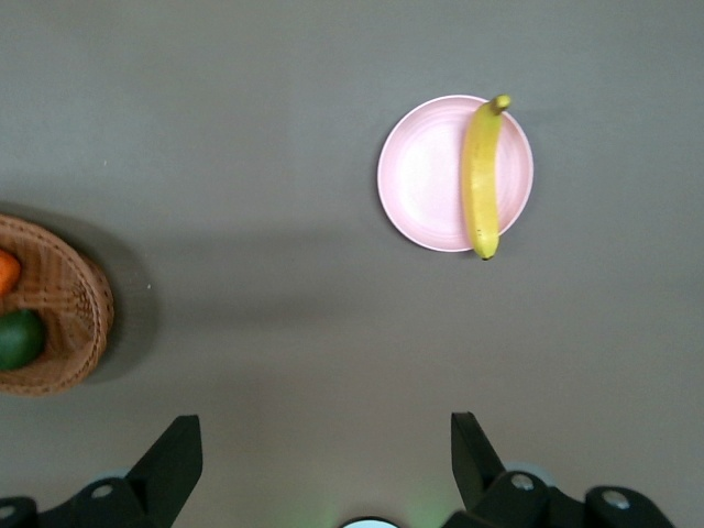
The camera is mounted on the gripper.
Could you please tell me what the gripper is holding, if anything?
The gripper isn't holding anything; its black fingers are open and empty.

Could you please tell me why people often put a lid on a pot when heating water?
A lid keeps the heat in, so the water boils sooner.

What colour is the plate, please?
Pale pink

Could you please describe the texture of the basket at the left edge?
Woven, like wicker

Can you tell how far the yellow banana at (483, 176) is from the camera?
20.7 inches

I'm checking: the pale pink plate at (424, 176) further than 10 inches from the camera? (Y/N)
Y

